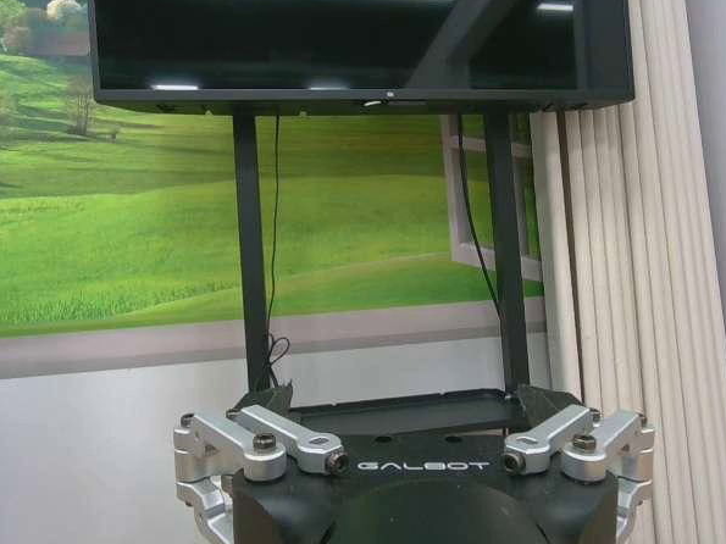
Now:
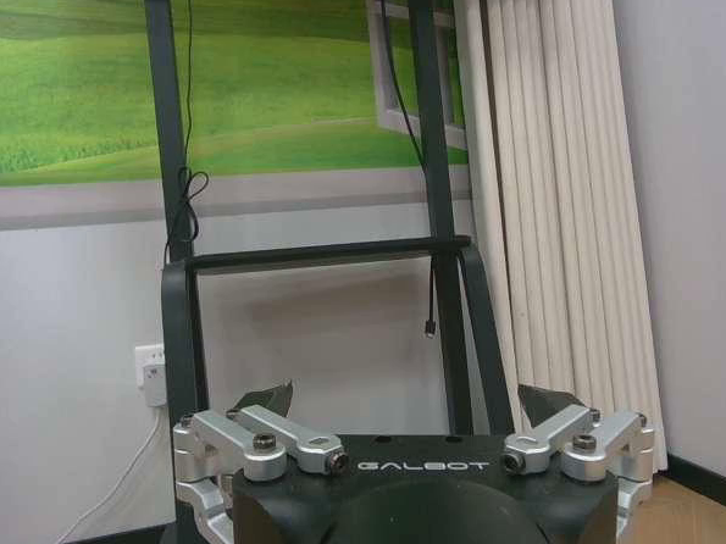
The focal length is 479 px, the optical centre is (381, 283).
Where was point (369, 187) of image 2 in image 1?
[441, 322]
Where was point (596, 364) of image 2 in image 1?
[680, 522]
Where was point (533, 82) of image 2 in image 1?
[616, 225]
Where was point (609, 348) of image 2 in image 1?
[695, 505]
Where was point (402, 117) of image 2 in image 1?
[475, 251]
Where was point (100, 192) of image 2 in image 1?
[187, 332]
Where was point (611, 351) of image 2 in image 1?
[698, 509]
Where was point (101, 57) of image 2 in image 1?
[192, 205]
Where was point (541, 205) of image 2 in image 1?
[622, 354]
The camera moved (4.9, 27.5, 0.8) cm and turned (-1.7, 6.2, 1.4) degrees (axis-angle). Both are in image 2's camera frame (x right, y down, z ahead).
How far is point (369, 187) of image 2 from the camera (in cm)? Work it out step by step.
In image 1: (441, 322)
Lens distortion: small
Corrected for the turn = (441, 322) rotated by (1.7, -6.2, -1.4) degrees = (390, 307)
Shift in y = 307 - 187 = 120 px
Pixels from centre = 307 - 283 = 24 px
Depth = (focal length × move down - pixels from centre × move ahead) / shift = (479 × 27.5 - 24 × 0.8) / 120 = (13172.5 - 19.2) / 120 = 13153.3 / 120 = 109.6 cm
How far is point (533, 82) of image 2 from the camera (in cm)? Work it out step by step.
In image 1: (616, 225)
Lens distortion: small
Corrected for the turn = (616, 225) rotated by (1.7, -6.2, -1.4) degrees = (554, 209)
Shift in y = 209 - 82 = 127 px
Pixels from centre = 209 - 283 = -74 px
Depth = (focal length × move down - pixels from centre × move ahead) / shift = (479 × 27.5 - (-74) × 0.8) / 127 = (13172.5 - (-59.2)) / 127 = 13231.7 / 127 = 104.2 cm
